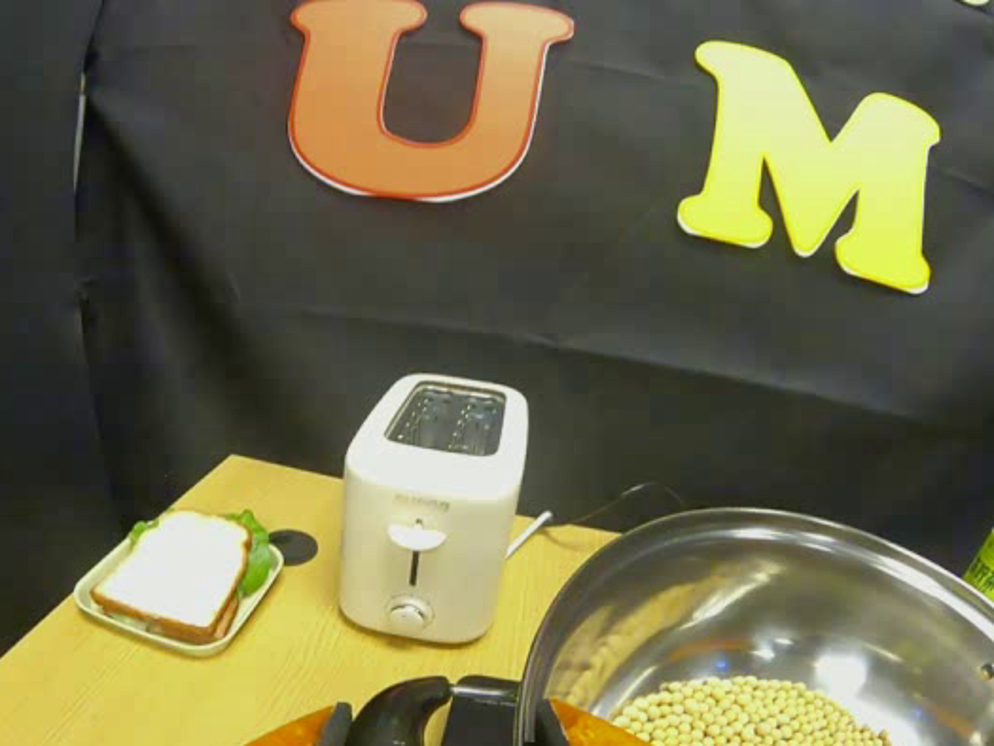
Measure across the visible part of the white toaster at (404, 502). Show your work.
Physical size ≈ 10.9 cm
Edge pixels: (343, 492), (511, 521)
Size in pixels = √((511 - 343)² + (521 - 492)²) = 170 px
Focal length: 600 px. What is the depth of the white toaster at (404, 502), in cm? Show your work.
Distance from the camera = focal length × physical size / size in pixels = 600 × 10.9 / 170 = 38.5 cm
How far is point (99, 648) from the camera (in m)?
0.351
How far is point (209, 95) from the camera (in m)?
0.529
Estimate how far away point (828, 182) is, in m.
0.544
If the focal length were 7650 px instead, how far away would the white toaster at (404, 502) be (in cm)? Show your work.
Distance from the camera = focal length × physical size / size in pixels = 7650 × 10.9 / 170 = 490.5 cm
